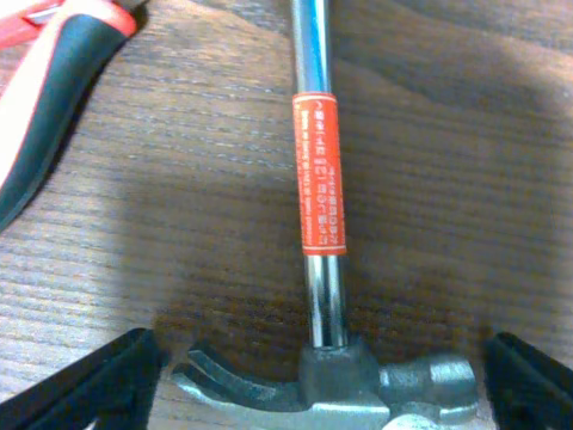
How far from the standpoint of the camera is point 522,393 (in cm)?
7.5

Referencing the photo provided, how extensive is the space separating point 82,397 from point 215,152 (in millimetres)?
58

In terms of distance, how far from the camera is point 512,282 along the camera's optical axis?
0.306ft

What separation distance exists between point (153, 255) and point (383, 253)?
2.30 inches

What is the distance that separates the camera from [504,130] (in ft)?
0.303

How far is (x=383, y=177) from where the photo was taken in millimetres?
96

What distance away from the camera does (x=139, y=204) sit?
4.02 inches

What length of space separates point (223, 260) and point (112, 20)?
2.42 inches

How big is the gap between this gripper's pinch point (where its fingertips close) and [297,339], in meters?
0.007

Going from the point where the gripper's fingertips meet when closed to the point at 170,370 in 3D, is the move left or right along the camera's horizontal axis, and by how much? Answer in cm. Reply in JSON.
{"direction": "left", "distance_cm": 3.8}

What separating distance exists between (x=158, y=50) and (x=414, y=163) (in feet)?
0.231

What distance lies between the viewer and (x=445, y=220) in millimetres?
95

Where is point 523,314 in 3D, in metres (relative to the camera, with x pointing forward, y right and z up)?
(0.093, 0.061, -0.026)

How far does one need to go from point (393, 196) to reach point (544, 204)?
0.039 meters

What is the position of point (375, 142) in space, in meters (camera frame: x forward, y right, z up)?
(0.096, 0.022, 0.018)

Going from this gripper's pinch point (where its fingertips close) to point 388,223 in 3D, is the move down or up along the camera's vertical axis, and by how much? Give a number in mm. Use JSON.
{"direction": "up", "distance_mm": 32}

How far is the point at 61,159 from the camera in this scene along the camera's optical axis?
103 millimetres

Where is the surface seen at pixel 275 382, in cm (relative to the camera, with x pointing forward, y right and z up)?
(9.6, -0.3, -4.2)

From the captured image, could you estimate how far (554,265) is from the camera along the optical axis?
0.092m

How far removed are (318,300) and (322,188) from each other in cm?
2.5

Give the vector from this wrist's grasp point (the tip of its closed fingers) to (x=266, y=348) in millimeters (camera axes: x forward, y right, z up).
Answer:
(5, -13, 0)

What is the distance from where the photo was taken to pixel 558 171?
0.300ft
